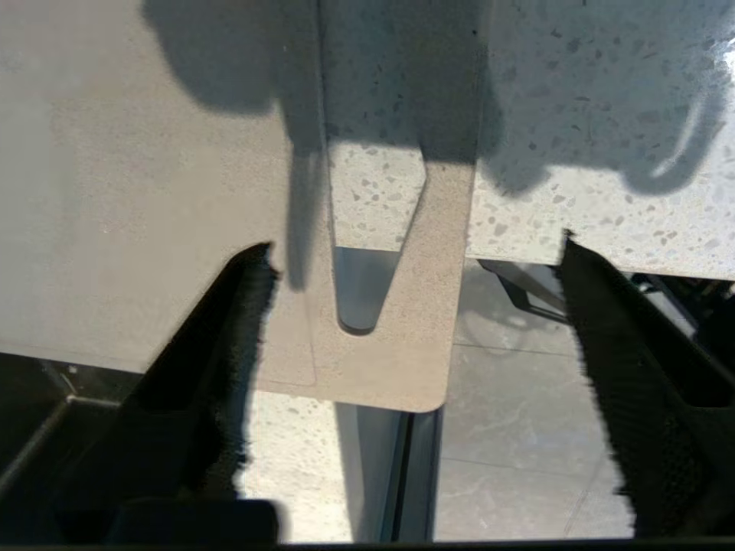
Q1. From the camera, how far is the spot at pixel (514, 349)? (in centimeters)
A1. 144.1

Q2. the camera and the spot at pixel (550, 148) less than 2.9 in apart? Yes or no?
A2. No.

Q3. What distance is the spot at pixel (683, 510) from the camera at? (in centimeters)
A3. 7.3

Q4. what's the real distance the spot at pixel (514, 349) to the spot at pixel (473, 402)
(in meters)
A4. 0.270

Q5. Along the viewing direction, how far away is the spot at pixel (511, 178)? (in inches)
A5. 7.5

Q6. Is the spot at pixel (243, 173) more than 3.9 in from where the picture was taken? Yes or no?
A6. Yes.

